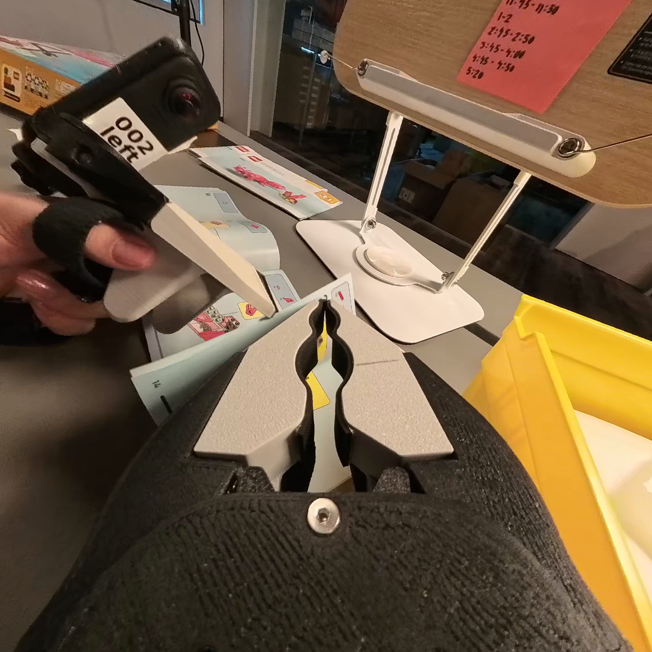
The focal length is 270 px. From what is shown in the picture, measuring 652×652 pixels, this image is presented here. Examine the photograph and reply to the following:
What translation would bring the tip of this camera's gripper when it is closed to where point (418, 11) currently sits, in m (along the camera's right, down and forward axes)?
(0.080, -0.257, 0.082)

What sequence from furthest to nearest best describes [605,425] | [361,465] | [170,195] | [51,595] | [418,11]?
[170,195]
[418,11]
[605,425]
[51,595]
[361,465]

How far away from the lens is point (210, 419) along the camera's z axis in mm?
73

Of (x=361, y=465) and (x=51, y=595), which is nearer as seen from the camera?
(x=361, y=465)

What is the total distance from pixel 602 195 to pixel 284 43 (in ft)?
13.055

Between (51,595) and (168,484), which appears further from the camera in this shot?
(51,595)

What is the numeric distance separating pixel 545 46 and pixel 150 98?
265 millimetres

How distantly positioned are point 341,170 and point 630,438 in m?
3.415

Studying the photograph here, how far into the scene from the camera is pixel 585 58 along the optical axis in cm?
17.9

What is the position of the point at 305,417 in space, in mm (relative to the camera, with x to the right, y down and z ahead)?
(-5, 24, 73)

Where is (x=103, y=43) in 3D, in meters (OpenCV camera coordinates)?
(-1.709, -2.171, 2.103)

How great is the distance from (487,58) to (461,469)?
0.296 metres

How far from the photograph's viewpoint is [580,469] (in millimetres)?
86

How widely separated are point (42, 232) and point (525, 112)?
0.302 metres

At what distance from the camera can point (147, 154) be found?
0.609 ft

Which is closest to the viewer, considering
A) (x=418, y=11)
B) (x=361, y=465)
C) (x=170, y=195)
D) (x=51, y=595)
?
(x=361, y=465)

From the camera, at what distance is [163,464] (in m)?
0.063

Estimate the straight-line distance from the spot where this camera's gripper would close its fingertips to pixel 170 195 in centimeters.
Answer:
29.3

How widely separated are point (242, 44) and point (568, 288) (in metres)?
3.722

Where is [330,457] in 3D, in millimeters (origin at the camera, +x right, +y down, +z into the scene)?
(3, 79, 165)

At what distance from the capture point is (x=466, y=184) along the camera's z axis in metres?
2.307

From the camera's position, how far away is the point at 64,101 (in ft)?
0.504

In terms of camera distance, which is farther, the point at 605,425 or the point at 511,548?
the point at 605,425

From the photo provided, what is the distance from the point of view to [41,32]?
1.846m

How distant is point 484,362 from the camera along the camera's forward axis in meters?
0.179

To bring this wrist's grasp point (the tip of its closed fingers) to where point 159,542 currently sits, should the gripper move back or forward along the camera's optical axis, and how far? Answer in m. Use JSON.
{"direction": "back", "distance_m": 0.106}

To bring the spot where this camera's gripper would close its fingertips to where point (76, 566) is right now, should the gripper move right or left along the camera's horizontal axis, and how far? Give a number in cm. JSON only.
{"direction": "left", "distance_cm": 4.3}
